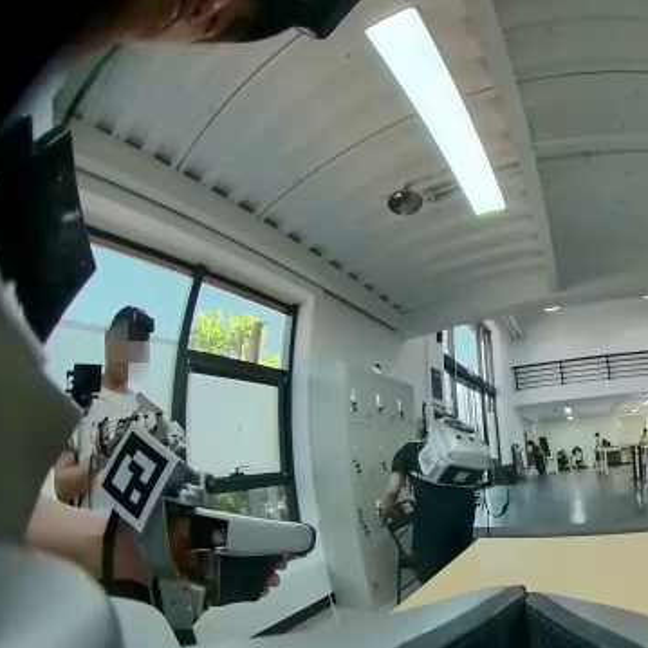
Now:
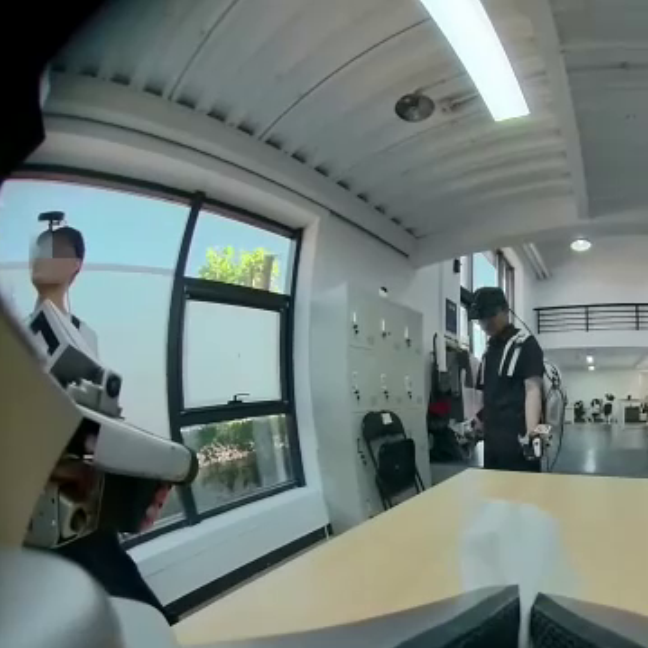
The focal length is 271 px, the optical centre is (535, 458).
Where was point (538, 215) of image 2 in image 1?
[514, 290]
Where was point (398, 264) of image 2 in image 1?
[386, 338]
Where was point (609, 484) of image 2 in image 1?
[602, 543]
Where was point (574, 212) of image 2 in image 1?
[546, 286]
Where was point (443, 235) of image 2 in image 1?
[427, 310]
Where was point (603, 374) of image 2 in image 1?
[582, 422]
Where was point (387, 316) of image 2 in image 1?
[381, 391]
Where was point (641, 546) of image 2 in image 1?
[633, 593]
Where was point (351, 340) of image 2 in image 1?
[350, 417]
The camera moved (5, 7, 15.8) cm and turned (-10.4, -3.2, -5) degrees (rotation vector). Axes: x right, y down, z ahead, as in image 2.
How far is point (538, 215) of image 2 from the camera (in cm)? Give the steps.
Same point in image 1: (514, 290)
Lens distortion: too large to triangulate
Depth by eye: about 194.7 cm
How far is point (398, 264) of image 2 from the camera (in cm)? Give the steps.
Same point in image 1: (386, 338)
Lens distortion: too large to triangulate
Depth by eye: about 226.4 cm
